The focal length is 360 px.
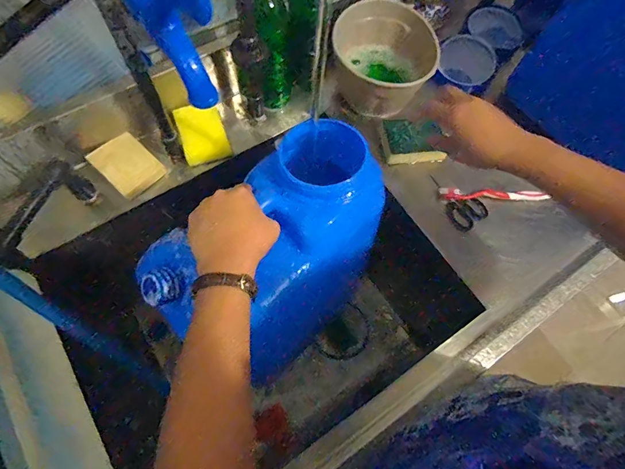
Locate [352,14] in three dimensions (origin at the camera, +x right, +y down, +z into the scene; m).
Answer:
(0.069, -0.376, 0.623)

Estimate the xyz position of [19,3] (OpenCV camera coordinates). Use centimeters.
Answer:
(-39.9, -31.5, 49.7)

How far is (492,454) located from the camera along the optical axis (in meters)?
0.260

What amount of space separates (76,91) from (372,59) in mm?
485

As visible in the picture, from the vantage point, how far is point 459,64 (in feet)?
2.278

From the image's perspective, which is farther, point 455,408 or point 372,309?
point 372,309

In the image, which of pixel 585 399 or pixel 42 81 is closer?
pixel 585 399

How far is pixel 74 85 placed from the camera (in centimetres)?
52.8

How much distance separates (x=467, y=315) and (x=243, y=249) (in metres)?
0.347

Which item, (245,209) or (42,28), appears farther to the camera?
(42,28)

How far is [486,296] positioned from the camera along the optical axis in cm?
53.7

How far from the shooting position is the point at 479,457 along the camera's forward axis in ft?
0.868

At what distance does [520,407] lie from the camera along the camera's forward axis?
29.0 cm

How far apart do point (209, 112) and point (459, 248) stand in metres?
0.451

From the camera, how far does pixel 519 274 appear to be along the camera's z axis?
1.820ft

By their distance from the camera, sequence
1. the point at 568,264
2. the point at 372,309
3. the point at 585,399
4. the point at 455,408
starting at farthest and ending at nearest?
the point at 568,264 → the point at 372,309 → the point at 455,408 → the point at 585,399

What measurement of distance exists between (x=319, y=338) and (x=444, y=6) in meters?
0.641

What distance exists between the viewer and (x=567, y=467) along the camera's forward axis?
22.0 centimetres

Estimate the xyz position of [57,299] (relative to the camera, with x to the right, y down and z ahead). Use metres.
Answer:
(-0.358, 0.092, 0.512)

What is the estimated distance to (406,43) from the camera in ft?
2.142

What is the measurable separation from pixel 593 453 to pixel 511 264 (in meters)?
0.383

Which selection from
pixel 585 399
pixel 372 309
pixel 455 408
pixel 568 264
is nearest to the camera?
pixel 585 399

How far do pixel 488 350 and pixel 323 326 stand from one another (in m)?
0.239
